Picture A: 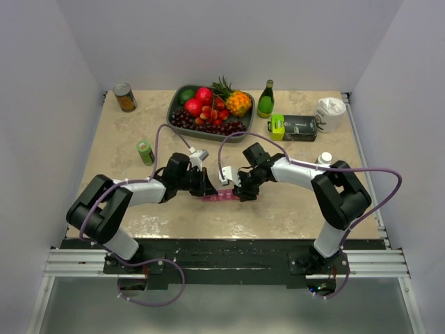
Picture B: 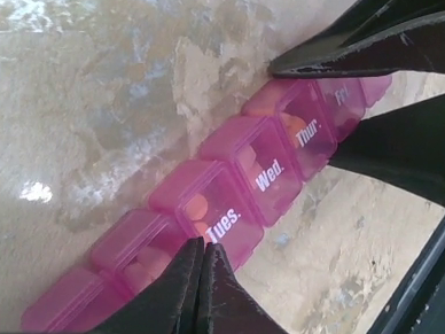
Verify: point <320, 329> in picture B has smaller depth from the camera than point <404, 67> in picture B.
no
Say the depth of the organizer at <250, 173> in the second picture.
Around 168 millimetres.
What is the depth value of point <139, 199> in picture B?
Approximately 164 millimetres.
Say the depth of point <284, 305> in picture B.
Around 224 millimetres.
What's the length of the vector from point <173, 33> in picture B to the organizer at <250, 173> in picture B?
I'd say 60 millimetres.
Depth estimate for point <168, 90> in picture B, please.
Roughly 169 millimetres from the viewpoint.
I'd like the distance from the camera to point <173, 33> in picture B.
Looks like 168 millimetres.
